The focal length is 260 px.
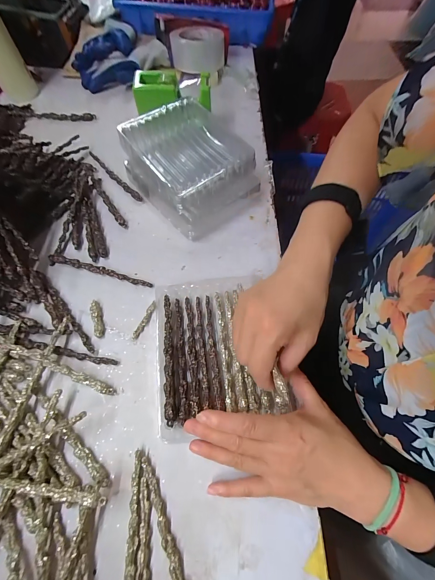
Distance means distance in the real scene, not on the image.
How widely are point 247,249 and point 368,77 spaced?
7.183 ft

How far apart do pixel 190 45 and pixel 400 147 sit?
0.525m

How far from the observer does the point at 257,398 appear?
0.918ft

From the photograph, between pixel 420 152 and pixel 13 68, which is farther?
pixel 13 68

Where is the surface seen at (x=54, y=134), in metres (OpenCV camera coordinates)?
(-0.300, -0.280, 0.537)

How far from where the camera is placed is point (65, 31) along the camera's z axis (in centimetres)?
64.3

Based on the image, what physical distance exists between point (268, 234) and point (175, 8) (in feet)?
1.985

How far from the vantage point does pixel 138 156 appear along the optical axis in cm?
42.7

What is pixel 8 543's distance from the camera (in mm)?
228

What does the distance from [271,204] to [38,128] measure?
458 millimetres

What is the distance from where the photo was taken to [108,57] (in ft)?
1.926

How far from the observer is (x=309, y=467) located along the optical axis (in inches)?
8.68

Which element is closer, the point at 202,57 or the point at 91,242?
the point at 91,242

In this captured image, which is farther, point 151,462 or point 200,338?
point 200,338

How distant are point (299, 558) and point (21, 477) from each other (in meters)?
0.273

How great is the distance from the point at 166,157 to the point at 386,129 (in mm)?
307

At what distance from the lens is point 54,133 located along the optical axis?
538 millimetres

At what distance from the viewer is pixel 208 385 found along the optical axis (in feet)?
0.952

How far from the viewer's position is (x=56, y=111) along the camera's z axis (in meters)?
0.553

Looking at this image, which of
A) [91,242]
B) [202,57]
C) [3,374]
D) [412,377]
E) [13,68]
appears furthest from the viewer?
[202,57]

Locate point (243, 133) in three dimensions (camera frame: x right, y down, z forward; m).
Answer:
(0.052, -0.282, 0.514)

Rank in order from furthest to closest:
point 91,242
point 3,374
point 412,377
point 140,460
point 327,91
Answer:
point 327,91 > point 91,242 > point 3,374 > point 140,460 > point 412,377

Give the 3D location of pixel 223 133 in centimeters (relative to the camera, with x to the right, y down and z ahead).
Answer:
(1.3, -25.6, 46.9)
